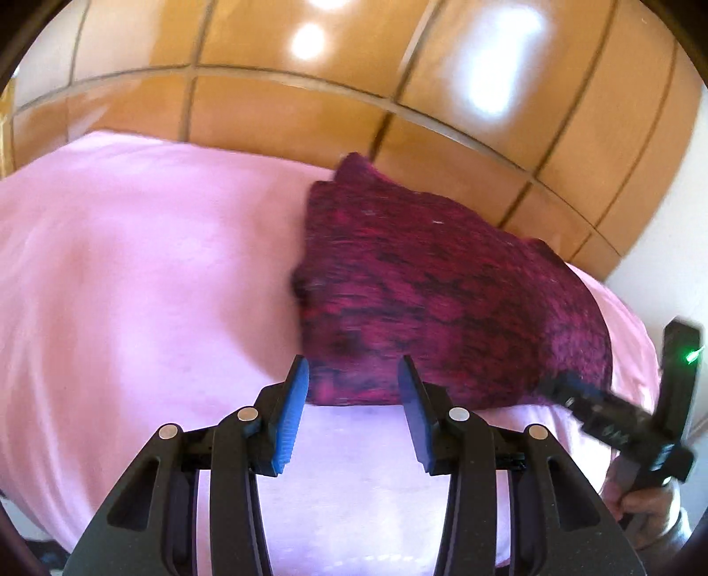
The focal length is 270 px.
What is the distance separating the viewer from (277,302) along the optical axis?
0.23m

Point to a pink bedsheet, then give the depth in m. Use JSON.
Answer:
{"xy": [133, 288], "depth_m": 0.183}

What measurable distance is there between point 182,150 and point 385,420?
0.53 meters

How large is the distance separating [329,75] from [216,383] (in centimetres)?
48.9

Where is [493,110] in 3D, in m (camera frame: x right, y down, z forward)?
(0.285, -0.378, 0.408)

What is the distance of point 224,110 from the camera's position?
375mm

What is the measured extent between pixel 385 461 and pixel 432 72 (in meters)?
0.57

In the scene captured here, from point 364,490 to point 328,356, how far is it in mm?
96

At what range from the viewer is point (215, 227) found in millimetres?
271

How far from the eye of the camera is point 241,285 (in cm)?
23.1

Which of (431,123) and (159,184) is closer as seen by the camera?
(159,184)

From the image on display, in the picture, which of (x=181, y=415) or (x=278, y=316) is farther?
(x=278, y=316)

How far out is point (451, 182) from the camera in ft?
1.75

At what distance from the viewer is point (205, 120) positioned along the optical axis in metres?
0.38

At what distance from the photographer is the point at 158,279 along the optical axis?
20.0 centimetres

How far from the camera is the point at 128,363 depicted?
0.14m

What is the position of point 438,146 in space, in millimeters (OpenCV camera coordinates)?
(169, -302, 473)

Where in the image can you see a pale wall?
(664, 248)

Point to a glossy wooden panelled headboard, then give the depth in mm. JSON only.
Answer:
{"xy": [310, 111], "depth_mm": 408}

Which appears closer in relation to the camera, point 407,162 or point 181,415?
point 181,415
